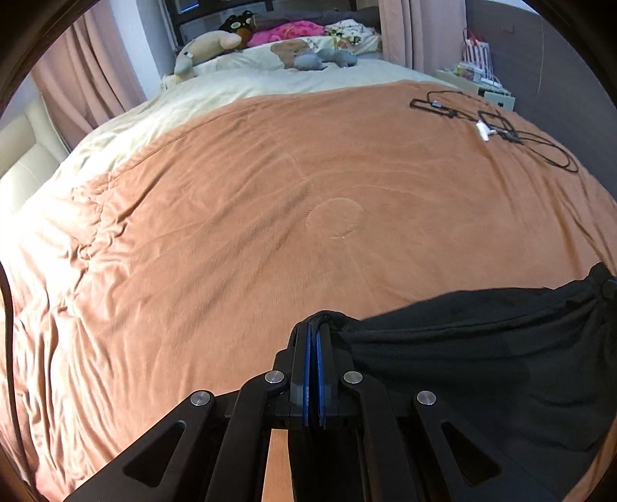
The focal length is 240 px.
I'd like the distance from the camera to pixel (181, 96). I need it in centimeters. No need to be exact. 51 cm
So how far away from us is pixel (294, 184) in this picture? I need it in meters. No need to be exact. 0.25 m
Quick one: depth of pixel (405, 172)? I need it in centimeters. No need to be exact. 24 cm
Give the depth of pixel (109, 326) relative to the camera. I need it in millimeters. 182 mm
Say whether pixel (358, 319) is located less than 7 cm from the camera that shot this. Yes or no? no
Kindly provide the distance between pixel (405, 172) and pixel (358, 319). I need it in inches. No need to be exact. 7 in
